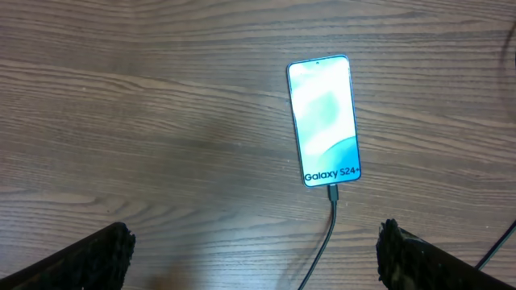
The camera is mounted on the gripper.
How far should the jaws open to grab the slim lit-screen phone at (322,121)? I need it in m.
0.07 metres
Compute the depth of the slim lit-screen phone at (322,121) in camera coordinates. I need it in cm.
33 centimetres
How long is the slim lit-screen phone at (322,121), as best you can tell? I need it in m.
0.15 metres
